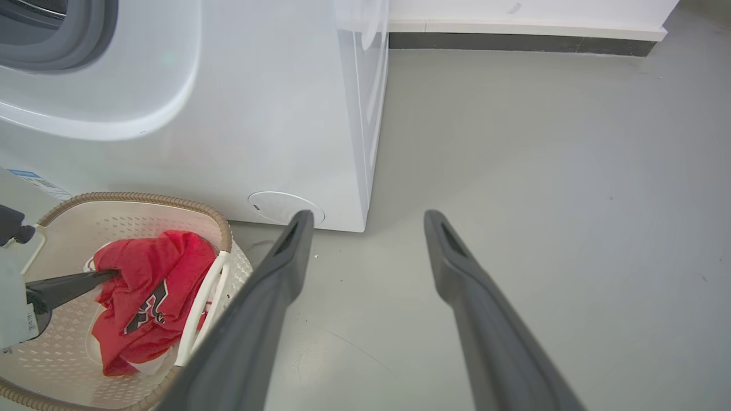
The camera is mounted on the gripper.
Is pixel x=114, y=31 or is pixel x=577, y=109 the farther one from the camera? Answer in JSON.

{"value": "pixel x=577, y=109"}

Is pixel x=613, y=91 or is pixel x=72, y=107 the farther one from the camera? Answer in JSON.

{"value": "pixel x=613, y=91"}

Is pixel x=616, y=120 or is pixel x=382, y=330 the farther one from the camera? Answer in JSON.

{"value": "pixel x=616, y=120"}

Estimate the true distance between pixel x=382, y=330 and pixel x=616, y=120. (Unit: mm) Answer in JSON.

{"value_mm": 663}

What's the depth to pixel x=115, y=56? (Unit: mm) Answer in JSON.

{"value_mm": 250}

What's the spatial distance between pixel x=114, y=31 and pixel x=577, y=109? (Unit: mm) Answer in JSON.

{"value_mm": 794}

